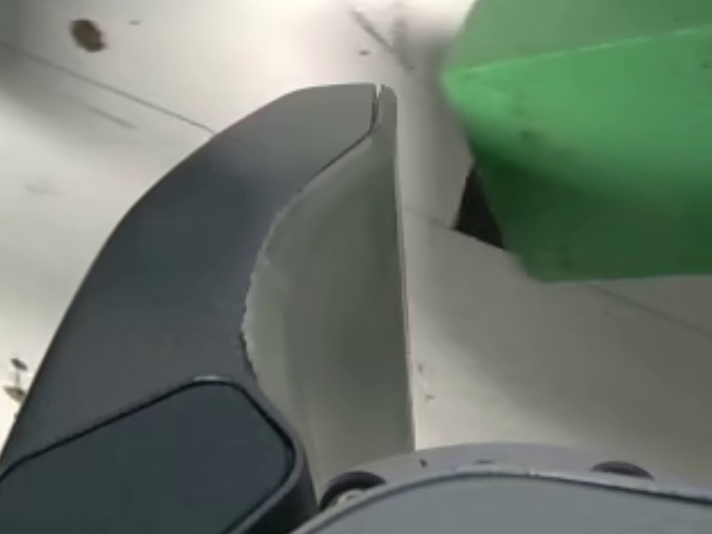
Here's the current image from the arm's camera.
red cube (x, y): not in frame
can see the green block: YES
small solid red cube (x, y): not visible
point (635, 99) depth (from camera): 0.111 meters
